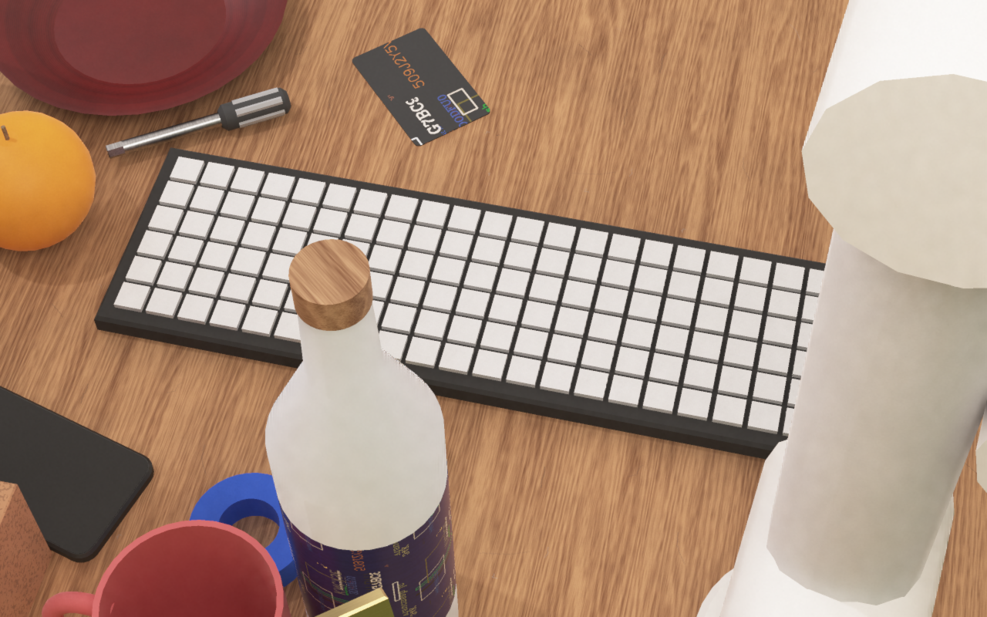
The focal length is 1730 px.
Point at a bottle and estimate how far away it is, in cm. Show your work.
Position in the image: (358, 452)
Edges: (265, 437), (443, 424)
Span in pixels = sqrt((443 - 265)**2 + (437 - 424)**2) = 178 px
Physical span ~ 7.4 cm
Depth = focal length * physical span / span in pixels = 1730 * 7.4 / 178 = 71.9 cm
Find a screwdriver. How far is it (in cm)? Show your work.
Position in the image: (224, 118)
Edges: (107, 152), (288, 99)
Span in pixels = sqrt((288 - 107)**2 + (152 - 99)**2) = 189 px
Physical span ~ 11.5 cm
Depth = focal length * physical span / span in pixels = 1730 * 11.5 / 189 = 105.3 cm
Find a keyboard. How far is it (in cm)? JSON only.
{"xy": [481, 300], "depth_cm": 97.8}
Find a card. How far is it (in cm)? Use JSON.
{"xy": [420, 86], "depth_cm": 109.2}
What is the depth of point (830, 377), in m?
0.604
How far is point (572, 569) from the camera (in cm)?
90.0
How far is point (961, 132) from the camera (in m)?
0.456
